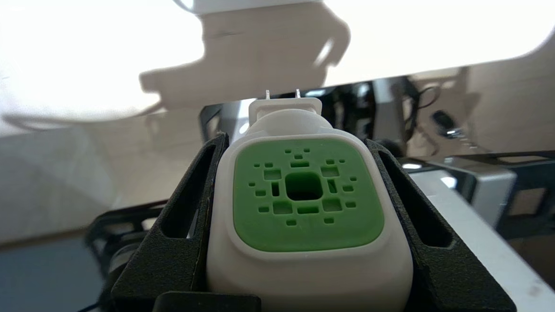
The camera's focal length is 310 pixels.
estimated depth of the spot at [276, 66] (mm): 219
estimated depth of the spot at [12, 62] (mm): 190
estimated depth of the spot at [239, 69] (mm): 216
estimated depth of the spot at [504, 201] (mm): 433
